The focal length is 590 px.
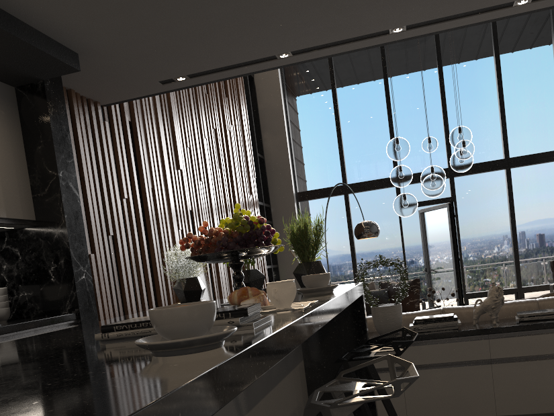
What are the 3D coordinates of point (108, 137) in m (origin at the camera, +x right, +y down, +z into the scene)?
(-1.27, -0.52, 4.58)

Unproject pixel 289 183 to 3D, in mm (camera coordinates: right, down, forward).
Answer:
(214, -392, 10193)

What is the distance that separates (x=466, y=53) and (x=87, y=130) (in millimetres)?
7358

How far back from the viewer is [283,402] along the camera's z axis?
6.90 ft

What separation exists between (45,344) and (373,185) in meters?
8.99

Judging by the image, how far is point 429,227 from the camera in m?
10.4

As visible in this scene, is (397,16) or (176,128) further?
(176,128)

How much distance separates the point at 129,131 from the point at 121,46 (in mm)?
1390

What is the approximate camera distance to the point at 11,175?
11.5 ft

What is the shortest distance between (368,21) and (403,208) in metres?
2.47

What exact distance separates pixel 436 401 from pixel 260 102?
24.2 ft

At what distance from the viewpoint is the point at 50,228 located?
3.61 meters

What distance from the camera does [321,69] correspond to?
34.4 ft

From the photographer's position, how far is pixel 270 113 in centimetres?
1036

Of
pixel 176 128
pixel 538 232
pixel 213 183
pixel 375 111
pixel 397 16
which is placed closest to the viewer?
pixel 397 16

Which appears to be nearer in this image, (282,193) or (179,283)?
(179,283)

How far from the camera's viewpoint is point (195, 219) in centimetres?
611

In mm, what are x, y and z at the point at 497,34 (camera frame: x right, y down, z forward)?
(3447, -2648, 9875)

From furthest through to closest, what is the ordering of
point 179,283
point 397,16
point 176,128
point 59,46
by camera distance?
point 176,128
point 397,16
point 59,46
point 179,283

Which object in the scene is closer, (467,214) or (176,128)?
(176,128)

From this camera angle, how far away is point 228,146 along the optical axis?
25.1ft

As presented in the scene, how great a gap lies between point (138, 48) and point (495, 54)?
7533 mm

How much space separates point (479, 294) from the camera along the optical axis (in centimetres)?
951
